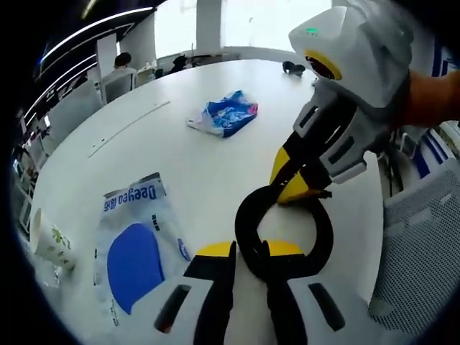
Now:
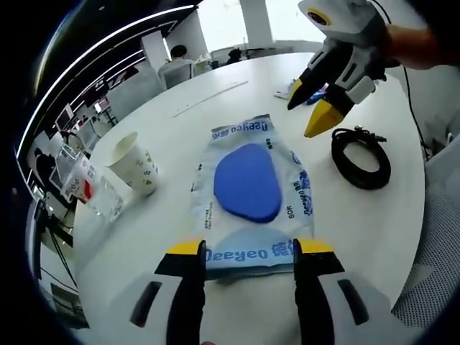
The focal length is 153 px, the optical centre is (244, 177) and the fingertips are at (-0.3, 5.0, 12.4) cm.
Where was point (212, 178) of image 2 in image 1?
[106, 271]
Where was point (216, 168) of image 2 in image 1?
[107, 258]
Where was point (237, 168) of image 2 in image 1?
[126, 261]
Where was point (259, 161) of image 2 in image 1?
[146, 251]
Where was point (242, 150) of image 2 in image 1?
[128, 233]
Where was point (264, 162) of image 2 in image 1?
[151, 253]
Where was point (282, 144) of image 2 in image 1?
[168, 225]
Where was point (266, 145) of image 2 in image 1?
[152, 225]
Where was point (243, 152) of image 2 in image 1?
[129, 235]
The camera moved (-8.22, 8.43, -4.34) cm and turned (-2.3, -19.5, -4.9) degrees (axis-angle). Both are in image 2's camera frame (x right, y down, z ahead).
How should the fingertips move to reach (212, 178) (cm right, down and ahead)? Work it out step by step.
Match in image 1: (106, 271)
Lens distortion: too large to triangulate
Depth ≈ 18.8 cm
Right of the camera = (x - centre x) · depth / focal length = (212 - 244) · 18.8 / 153 = -3.9 cm
Down from the camera = (y - centre y) · depth / focal length = (178 - 177) · 18.8 / 153 = 0.1 cm
Offset = (right, down, depth) - fingertips = (-3.9, 0.1, 18.8) - (-0.3, 5.0, 12.4) = (-3.6, -4.9, 6.4) cm
Between the fingers? no
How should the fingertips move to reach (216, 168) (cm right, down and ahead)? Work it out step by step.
Match in image 1: (107, 258)
Lens distortion: too large to triangulate
Depth ≈ 19.3 cm
Right of the camera = (x - centre x) · depth / focal length = (216 - 244) · 19.3 / 153 = -3.5 cm
Down from the camera = (y - centre y) · depth / focal length = (168 - 177) · 19.3 / 153 = -1.1 cm
Offset = (right, down, depth) - fingertips = (-3.5, -1.1, 19.3) - (-0.3, 5.0, 12.4) = (-3.2, -6.1, 6.9) cm
Between the fingers? no
